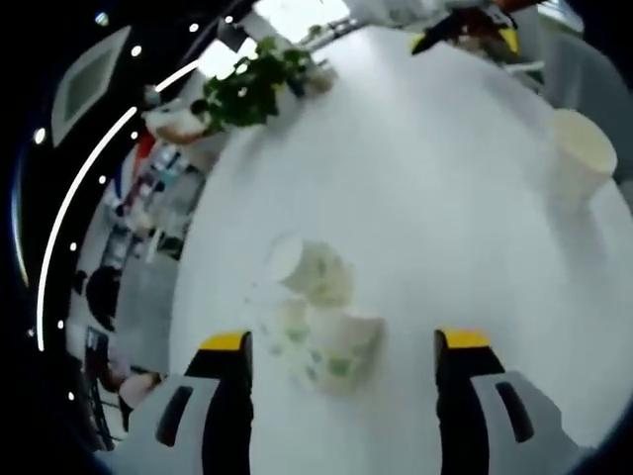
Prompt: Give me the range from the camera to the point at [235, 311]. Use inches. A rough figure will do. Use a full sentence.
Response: The camera is separated from the point at [235, 311] by 14 in.

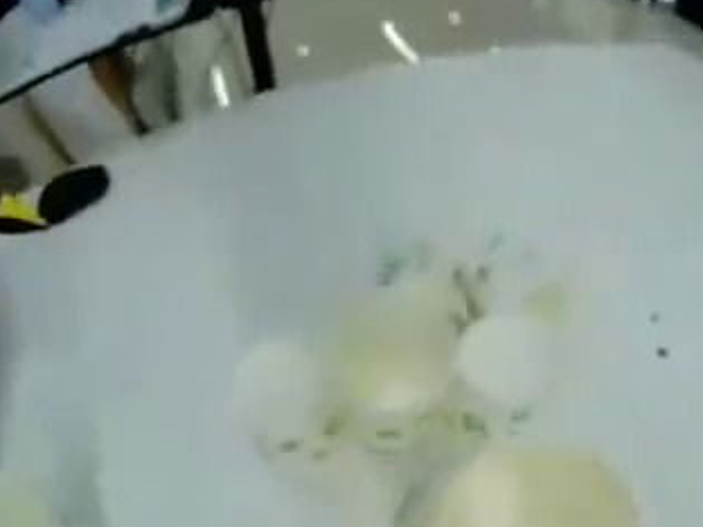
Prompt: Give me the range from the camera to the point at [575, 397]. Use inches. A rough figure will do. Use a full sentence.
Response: The camera is separated from the point at [575, 397] by 12 in.

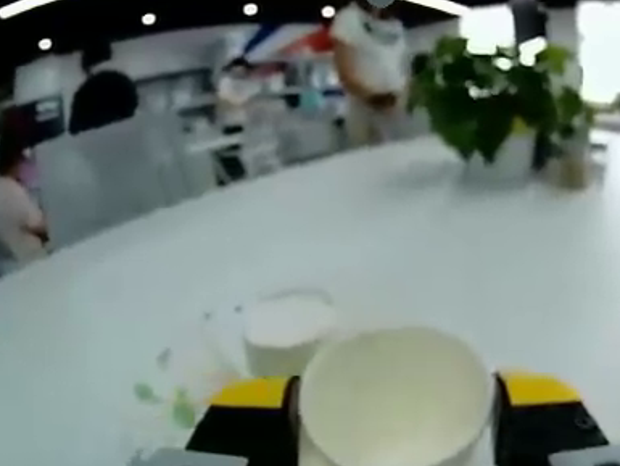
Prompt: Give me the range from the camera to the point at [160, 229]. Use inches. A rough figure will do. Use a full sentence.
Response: The camera is separated from the point at [160, 229] by 27 in.

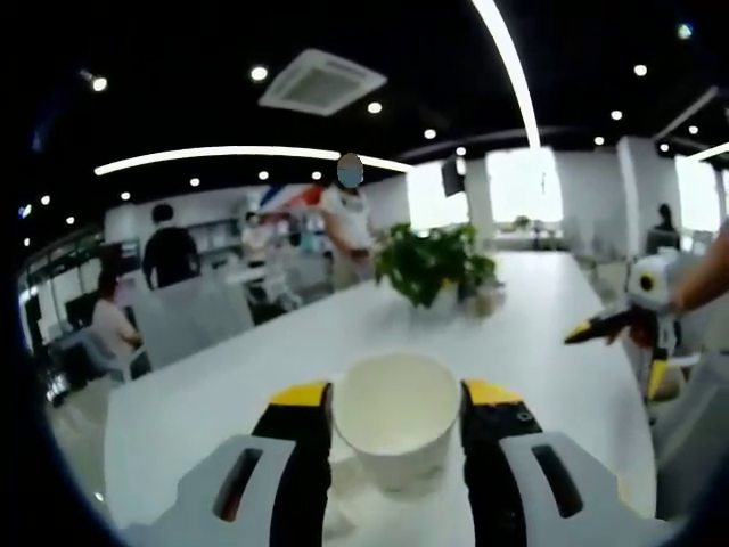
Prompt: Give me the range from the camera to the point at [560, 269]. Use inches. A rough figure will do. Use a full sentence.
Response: The camera is separated from the point at [560, 269] by 43 in.

